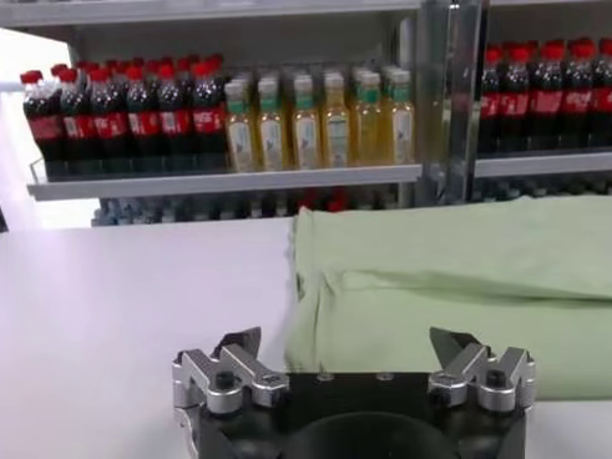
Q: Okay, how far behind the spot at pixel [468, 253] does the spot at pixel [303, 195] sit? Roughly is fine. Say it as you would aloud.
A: Seventy-five centimetres.
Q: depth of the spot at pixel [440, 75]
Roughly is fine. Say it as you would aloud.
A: Eighty centimetres.
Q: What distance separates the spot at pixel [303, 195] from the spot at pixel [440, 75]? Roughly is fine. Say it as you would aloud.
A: Forty-seven centimetres.
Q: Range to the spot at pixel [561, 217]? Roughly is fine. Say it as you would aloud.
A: Forty-three centimetres.
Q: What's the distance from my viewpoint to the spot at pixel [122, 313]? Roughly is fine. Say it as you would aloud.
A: Thirty-two centimetres.
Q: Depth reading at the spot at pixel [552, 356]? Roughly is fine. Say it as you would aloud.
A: Twenty-four centimetres.
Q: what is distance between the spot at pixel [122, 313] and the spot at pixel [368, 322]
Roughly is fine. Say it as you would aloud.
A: Nineteen centimetres.
